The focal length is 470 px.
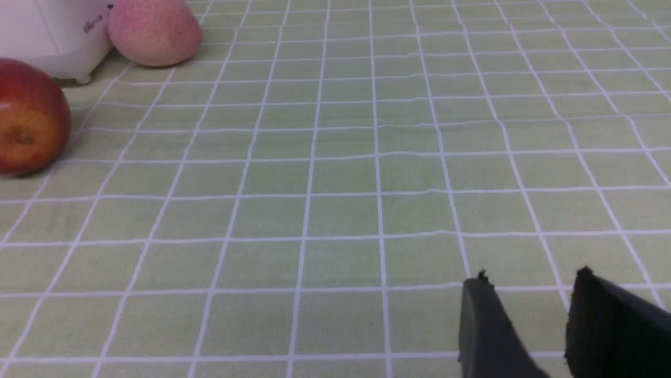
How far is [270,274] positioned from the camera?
0.27m

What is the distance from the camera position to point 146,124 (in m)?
0.39

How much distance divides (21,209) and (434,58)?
0.35 meters

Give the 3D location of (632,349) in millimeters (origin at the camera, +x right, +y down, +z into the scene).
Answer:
(50, 27, 83)

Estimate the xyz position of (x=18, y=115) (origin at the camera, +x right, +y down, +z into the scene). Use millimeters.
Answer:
(-212, -53, 308)

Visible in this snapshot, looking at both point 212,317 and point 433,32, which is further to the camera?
point 433,32

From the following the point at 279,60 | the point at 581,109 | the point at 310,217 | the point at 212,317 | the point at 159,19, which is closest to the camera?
the point at 212,317

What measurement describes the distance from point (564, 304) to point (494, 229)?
0.06 m

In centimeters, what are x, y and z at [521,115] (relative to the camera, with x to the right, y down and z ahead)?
(13.6, -6.3, 36.7)

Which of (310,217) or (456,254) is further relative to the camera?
(310,217)

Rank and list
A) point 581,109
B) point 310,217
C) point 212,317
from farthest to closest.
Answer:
1. point 581,109
2. point 310,217
3. point 212,317

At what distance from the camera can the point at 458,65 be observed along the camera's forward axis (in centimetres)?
43.2

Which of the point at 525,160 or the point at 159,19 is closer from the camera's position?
the point at 525,160

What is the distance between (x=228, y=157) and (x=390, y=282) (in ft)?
0.53

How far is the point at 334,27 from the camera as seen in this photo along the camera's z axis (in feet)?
1.66

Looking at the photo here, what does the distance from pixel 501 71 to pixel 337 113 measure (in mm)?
153

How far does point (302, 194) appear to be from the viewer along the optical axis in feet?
1.04

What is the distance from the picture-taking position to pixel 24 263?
285mm

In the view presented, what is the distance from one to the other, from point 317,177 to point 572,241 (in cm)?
16.4

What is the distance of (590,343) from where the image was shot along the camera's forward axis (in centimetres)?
9.9

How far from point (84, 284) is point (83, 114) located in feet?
0.62

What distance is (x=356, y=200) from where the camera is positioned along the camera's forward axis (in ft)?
1.02

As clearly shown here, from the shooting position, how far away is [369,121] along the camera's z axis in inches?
14.82
